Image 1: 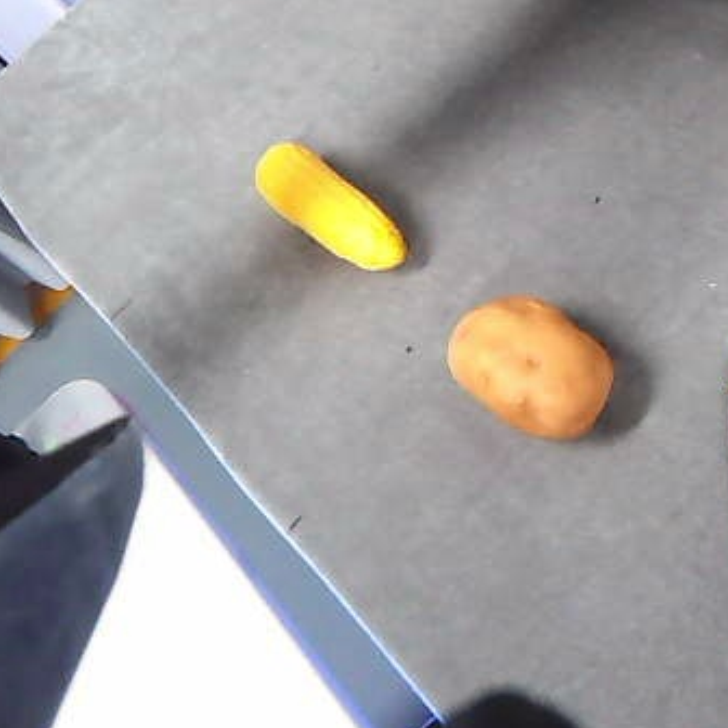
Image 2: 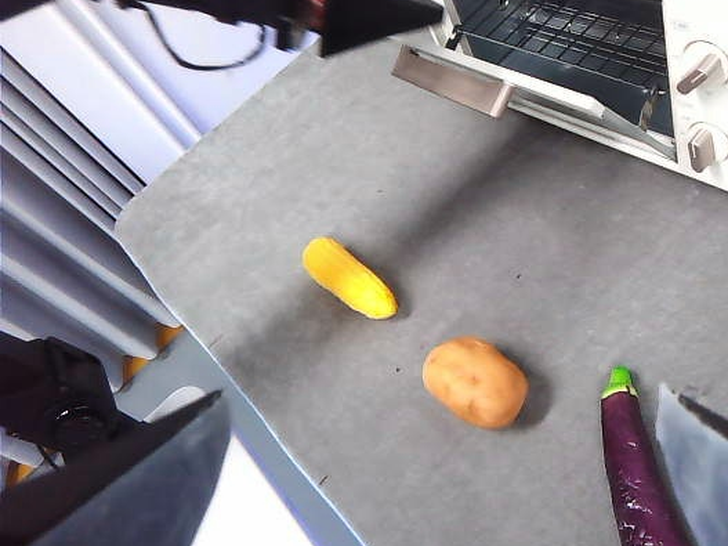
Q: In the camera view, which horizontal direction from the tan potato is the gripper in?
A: Left
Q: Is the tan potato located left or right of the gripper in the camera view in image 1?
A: Right
